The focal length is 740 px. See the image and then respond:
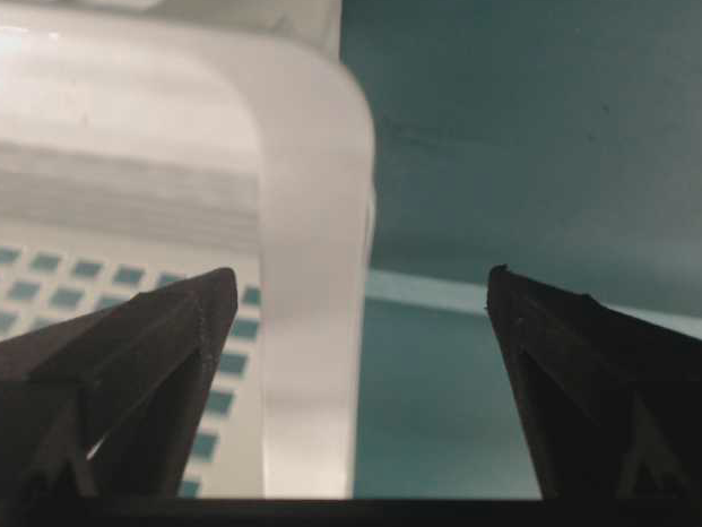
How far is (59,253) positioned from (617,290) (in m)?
0.19

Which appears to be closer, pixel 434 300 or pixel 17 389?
pixel 17 389

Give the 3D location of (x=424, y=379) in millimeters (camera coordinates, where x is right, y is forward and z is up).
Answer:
(29, 294, -46)

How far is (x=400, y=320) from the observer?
279 millimetres

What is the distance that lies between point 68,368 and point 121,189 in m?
0.17

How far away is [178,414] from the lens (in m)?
0.13

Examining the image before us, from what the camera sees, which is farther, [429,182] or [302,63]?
[429,182]

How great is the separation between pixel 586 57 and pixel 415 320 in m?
0.11

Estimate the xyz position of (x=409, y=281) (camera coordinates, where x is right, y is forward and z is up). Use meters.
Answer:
(0.021, 0.264, -0.006)

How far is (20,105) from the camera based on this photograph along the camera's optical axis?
24.1 centimetres

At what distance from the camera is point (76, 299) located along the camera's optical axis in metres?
0.24

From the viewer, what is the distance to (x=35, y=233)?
260mm

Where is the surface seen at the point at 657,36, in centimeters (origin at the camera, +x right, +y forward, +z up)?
(8.4, 20.3, 6.2)

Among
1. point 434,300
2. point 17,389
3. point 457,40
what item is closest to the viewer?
point 17,389

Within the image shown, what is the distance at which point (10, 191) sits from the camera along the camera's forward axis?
0.26 metres

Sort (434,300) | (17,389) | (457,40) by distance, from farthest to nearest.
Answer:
(434,300) → (457,40) → (17,389)

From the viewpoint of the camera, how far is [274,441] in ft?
0.47

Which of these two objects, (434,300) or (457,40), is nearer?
(457,40)

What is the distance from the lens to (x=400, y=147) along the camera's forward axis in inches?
9.23

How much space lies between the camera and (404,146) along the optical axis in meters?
0.23

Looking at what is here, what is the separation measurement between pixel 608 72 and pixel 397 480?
0.665 ft

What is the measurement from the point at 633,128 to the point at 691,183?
0.03 meters

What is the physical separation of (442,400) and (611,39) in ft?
0.51
